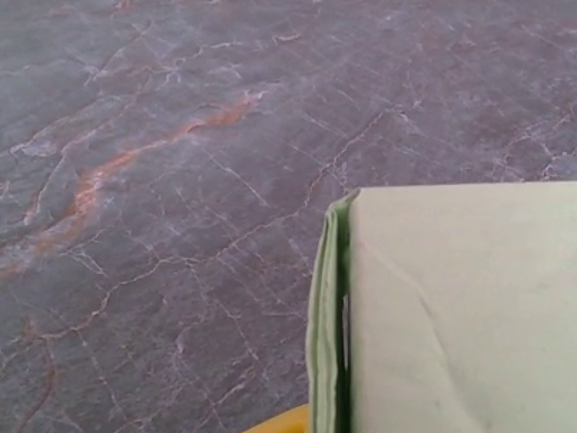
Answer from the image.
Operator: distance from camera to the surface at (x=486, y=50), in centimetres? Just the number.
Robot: 28.3
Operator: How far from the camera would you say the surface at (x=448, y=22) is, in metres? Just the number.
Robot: 0.299
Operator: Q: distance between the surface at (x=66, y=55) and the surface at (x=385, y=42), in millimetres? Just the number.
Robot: 143
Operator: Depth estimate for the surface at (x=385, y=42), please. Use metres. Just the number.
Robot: 0.275
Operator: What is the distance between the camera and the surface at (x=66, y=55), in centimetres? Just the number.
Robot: 23.5
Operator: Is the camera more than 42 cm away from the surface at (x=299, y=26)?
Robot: No
